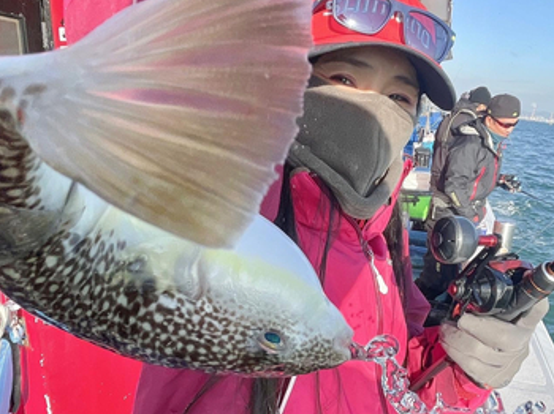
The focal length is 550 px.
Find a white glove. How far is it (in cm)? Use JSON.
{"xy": [491, 345], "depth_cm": 57.5}
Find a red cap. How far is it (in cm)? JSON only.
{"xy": [385, 37], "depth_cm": 47.7}
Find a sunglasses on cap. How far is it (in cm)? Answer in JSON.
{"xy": [380, 11], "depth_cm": 49.5}
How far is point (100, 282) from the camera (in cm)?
26.7
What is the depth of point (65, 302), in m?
0.272
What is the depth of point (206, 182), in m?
0.220
